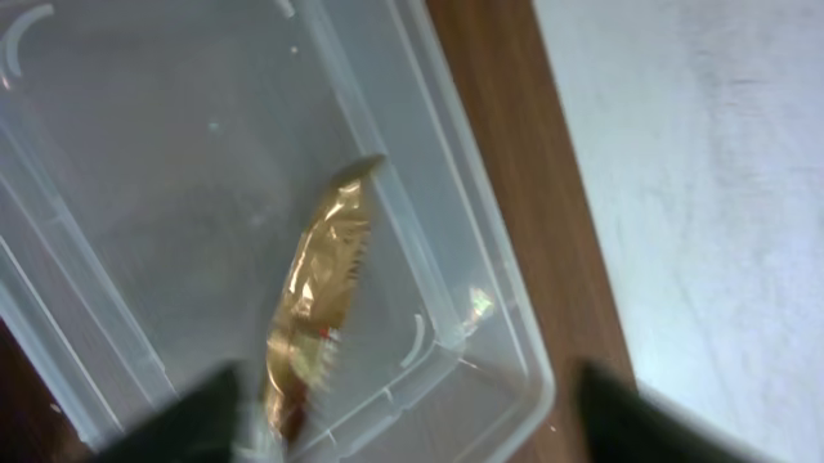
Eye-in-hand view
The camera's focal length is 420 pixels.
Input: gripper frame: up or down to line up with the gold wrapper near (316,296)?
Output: down
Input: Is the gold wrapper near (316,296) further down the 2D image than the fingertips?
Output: no
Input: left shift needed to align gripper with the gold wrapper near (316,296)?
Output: yes
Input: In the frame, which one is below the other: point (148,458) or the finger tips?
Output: point (148,458)
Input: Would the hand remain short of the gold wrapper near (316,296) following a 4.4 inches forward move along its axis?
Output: yes
